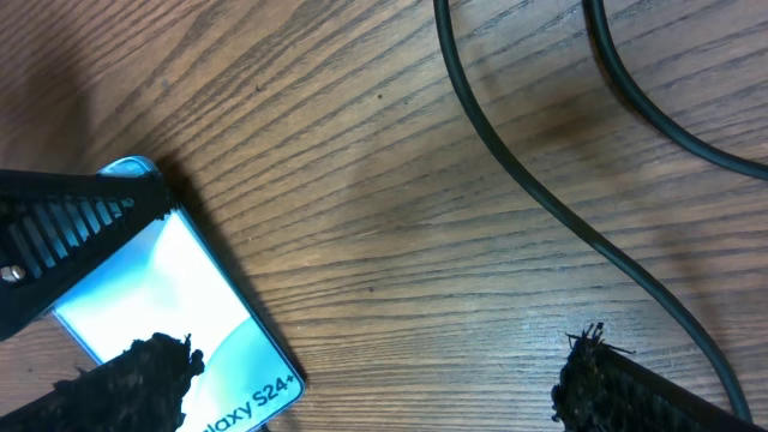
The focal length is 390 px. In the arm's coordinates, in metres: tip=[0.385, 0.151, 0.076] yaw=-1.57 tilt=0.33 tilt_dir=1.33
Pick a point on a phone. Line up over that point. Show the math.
Phone: pixel (161, 288)
Where the gripper would land: (443, 229)
Gap right in the picture ~ -0.144 m
Gap up in the picture ~ -0.044 m
Picture right, in the arm's axes = (cos(yaw), sin(yaw)) = (cos(-1.57), sin(-1.57)) = (0.001, -1.000)
Picture up, in the arm's axes = (-sin(yaw), cos(yaw)) = (1.000, 0.001)
Move = gap right * picture right + gap up * picture up = -0.144 * (0.001, -1.000) + (-0.044) * (1.000, 0.001) = (-0.044, 0.144) m
New position = tip + move = (0.385, 0.151) + (-0.044, 0.144) = (0.341, 0.295) m
Distance to move = sqrt((-0.044)**2 + 0.144**2) = 0.151 m
Lined up before the move (within 0.02 m)? 0.151 >= 0.02, so no
